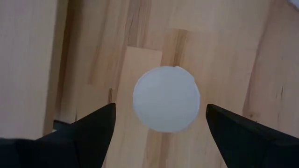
[request] How far off are the gripper fingertips from the white round cap near <166, 98>? Tell me briefly.
[reply] The gap is 0.5 in.
